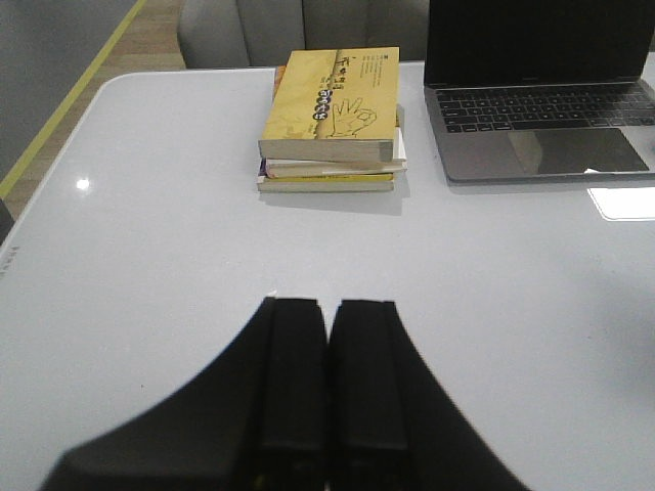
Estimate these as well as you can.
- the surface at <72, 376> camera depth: 41.3 cm
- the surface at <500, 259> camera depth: 48.5 cm
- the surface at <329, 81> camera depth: 61.9 cm
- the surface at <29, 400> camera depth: 40.0 cm
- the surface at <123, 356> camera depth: 42.5 cm
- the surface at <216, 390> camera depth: 7.8 cm
